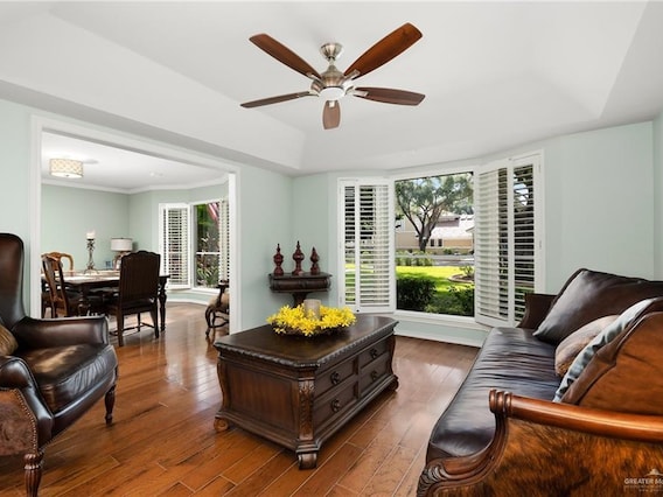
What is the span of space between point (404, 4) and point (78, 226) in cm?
747

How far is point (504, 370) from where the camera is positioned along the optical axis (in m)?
1.82

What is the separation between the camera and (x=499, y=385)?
1614 millimetres

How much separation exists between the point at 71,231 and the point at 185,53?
19.9 ft

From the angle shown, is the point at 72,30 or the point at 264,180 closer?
the point at 72,30

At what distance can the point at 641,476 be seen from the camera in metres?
0.91

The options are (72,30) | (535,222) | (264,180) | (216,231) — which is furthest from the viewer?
(216,231)

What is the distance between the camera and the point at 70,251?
6.60 m

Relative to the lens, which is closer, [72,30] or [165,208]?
[72,30]

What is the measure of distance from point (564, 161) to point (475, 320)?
75.5 inches

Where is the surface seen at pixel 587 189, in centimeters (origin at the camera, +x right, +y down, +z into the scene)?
(228, -53, 309)

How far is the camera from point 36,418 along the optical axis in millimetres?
1499

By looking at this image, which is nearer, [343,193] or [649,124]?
[649,124]

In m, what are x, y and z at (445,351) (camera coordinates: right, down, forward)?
(1.29, 1.18, 3.87)

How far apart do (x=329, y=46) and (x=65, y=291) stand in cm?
436

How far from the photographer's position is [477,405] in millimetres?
1407

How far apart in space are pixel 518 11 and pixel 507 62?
2.00 feet

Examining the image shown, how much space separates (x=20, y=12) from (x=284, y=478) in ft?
9.55

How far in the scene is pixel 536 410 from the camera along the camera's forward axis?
976mm

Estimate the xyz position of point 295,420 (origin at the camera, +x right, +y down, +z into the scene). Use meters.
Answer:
(-0.21, 0.97, 1.88)

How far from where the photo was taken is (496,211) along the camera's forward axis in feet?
12.4

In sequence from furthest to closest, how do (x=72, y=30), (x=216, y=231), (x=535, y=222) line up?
(x=216, y=231), (x=535, y=222), (x=72, y=30)

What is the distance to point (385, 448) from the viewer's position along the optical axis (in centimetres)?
201
